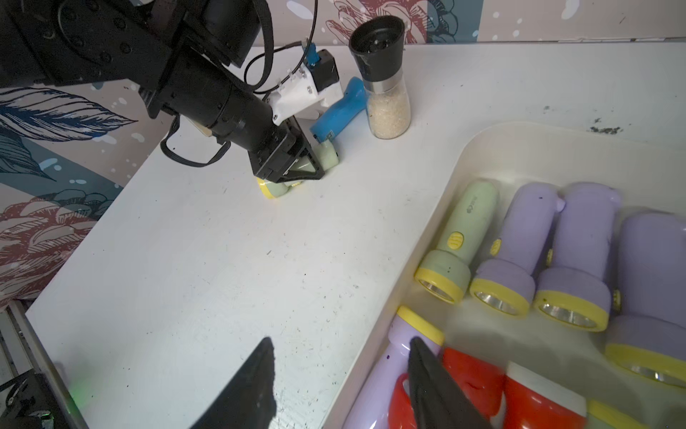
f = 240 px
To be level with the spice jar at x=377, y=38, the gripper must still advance 11 in.
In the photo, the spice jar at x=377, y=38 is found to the right of the gripper.
